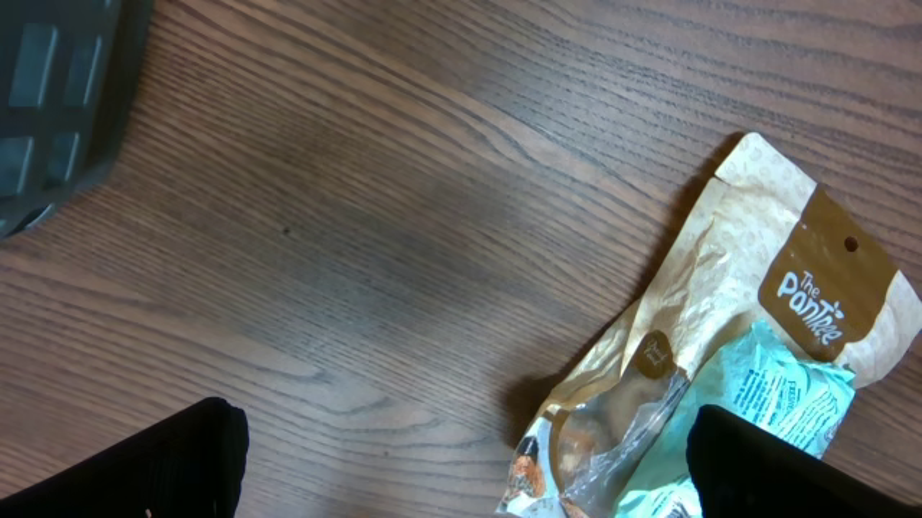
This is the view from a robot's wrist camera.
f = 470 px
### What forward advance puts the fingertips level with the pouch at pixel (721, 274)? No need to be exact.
0.11 metres in the pointing direction.

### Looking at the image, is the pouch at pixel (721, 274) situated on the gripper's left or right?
Looks like right.

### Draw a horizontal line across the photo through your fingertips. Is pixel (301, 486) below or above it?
In the photo, pixel (301, 486) is below the fingertips.

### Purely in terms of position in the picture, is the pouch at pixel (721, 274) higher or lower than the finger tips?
The pouch at pixel (721, 274) is higher in the picture.

